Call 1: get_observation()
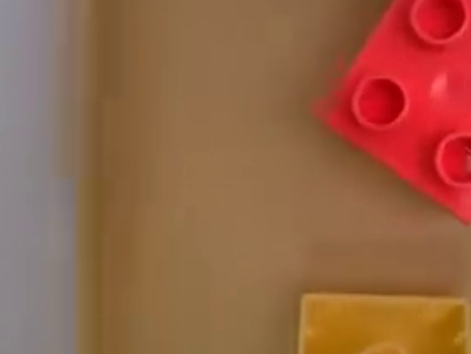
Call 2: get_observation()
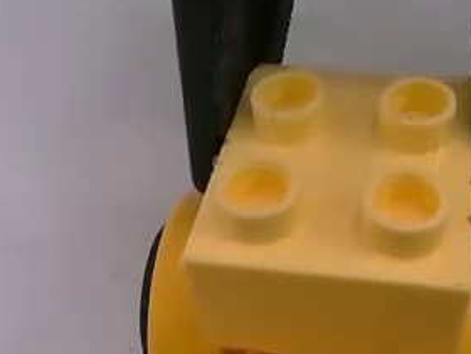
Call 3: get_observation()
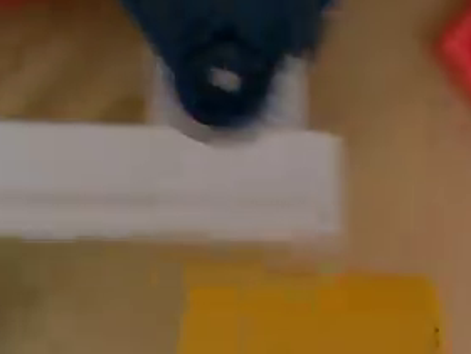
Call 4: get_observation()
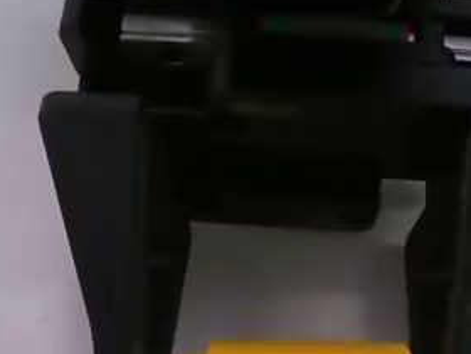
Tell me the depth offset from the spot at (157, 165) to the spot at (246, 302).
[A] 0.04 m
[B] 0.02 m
A
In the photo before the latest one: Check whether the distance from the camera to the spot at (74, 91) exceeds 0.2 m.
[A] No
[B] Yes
A
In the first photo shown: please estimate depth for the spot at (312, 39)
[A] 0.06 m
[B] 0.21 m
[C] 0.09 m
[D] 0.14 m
D
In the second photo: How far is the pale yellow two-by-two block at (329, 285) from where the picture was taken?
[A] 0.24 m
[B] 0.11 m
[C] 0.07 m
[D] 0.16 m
C
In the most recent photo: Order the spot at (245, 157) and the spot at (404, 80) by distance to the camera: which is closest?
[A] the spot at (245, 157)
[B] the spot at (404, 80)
B
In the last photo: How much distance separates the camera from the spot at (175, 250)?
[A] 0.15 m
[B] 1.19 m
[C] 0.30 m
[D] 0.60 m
A
